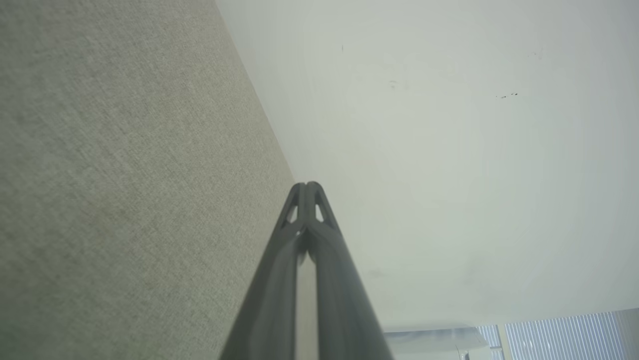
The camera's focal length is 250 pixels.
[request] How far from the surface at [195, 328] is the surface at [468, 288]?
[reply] The Euclidean distance from the surface at [468, 288] to the surface at [195, 328] measures 110.7 centimeters.
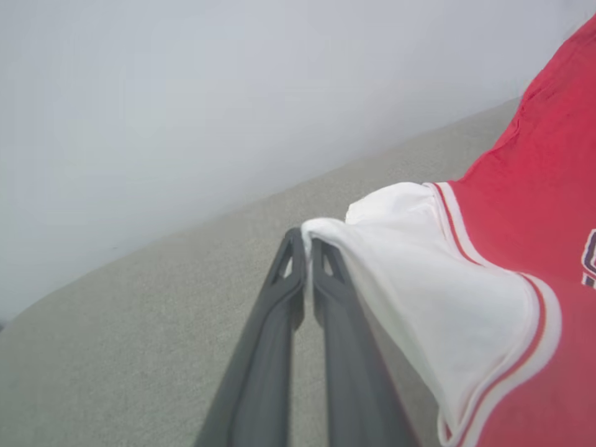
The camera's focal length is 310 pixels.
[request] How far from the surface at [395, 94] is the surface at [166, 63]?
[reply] The Euclidean distance from the surface at [166, 63] to the surface at [395, 94] measures 41.2 centimeters.
